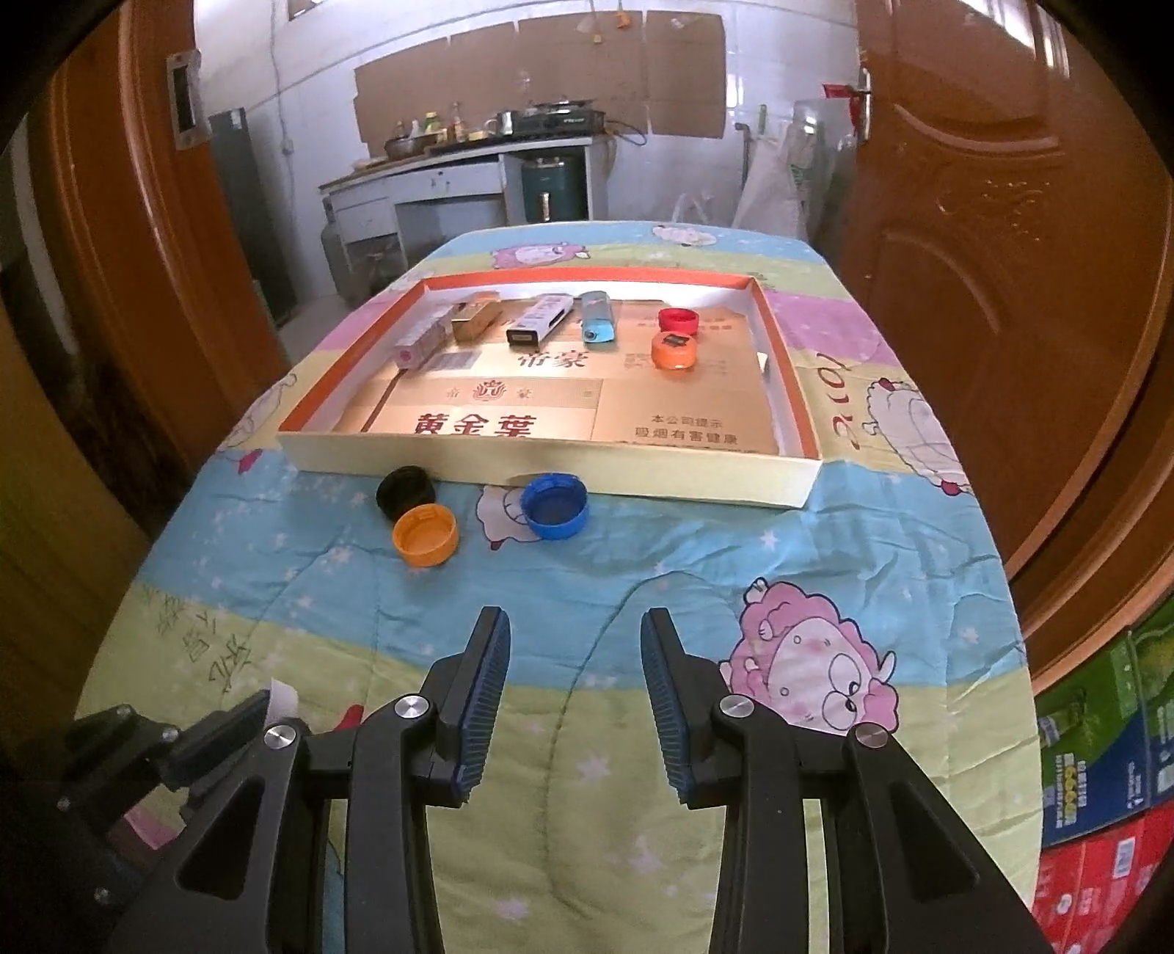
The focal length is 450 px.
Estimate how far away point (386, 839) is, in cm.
4.7
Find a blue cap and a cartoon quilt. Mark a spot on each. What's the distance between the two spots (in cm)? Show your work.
Blue cap: pixel (555, 505), depth ≈ 21.2 cm
Cartoon quilt: pixel (808, 588), depth ≈ 17.7 cm
Offset across the image ≈ 11.6 cm
Depth offset = 21.2 − 17.7 = 3.5 cm
Straight-line distance = √(offset across the image² + depth offset²) = √(11.6² + 3.5²) = 12.1 cm
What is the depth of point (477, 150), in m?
1.261
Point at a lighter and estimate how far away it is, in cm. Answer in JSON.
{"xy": [596, 318], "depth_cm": 31.3}
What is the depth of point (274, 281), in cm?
209.4
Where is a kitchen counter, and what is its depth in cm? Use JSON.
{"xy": [470, 177], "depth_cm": 136.5}
